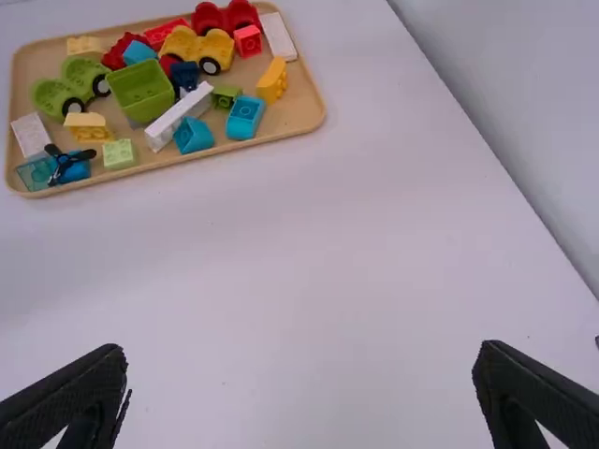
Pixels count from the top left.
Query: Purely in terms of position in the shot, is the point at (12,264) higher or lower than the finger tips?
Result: In the shot, the point at (12,264) appears higher than the finger tips.
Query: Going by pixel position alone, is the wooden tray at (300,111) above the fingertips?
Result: Yes.
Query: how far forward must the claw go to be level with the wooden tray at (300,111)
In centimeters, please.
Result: 41.8cm along the approach axis.
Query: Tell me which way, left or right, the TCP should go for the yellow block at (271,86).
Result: From what I can see, left.
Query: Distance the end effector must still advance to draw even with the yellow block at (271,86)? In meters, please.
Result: I'd say 0.412m.
